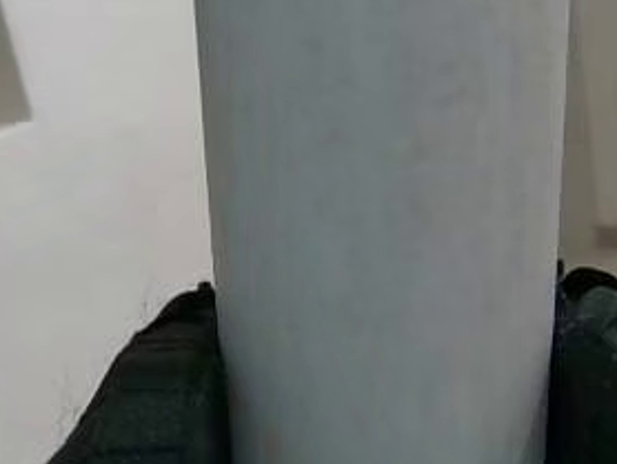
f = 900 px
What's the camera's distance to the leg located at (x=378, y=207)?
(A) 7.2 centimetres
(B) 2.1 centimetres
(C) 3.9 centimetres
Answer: A
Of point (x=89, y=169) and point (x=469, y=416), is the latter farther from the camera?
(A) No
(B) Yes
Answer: A
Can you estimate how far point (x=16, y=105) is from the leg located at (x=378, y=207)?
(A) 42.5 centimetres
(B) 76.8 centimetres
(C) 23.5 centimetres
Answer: B
